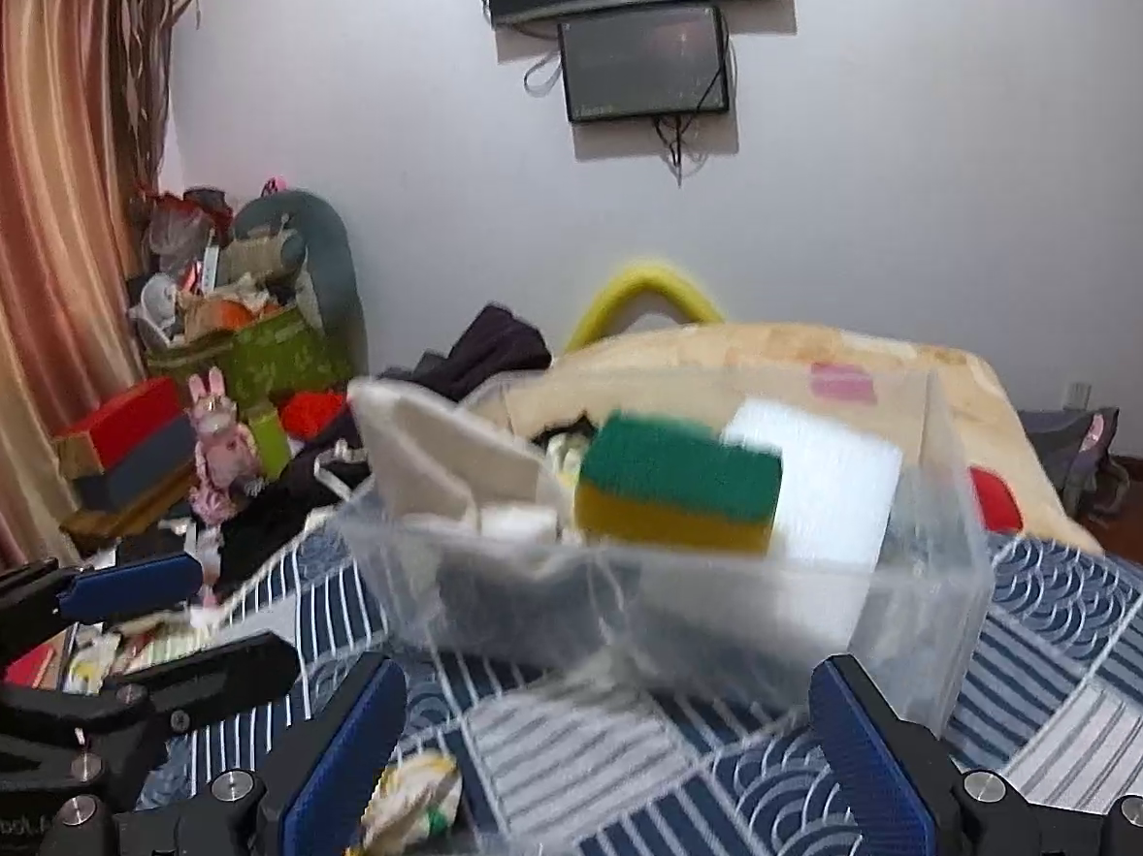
[request] The location of the green-and-yellow sponge located at column 678, row 484: how do I move the beige cloth located at column 437, row 449 there, using the camera's left/right, up/down and forward/back? Report lengths in mm.
[reply] 87mm to the right, 15mm down and 34mm back
[request] Can you tell me if the crumpled yellow-and-white printed cloth located at column 408, row 804 is right or left of the green-and-yellow sponge in this shot?
[reply] left
[request] To place the crumpled yellow-and-white printed cloth located at column 408, row 804 at the green-and-yellow sponge, would a person move it down or up in the picture?
[reply] up
